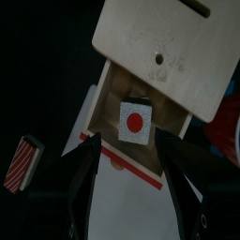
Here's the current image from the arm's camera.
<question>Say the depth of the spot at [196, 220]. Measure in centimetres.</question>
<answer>Approx. 8.3 cm.</answer>
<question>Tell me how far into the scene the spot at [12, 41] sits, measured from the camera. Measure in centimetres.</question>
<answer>Approx. 25.8 cm.</answer>
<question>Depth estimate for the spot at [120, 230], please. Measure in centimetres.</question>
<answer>Approx. 28.4 cm.</answer>
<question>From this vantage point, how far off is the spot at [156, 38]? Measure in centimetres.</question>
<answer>Approx. 14.6 cm.</answer>
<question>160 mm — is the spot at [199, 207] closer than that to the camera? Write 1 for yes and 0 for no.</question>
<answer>1</answer>
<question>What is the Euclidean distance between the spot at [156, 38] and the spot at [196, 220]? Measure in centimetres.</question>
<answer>Approx. 12.2 cm.</answer>
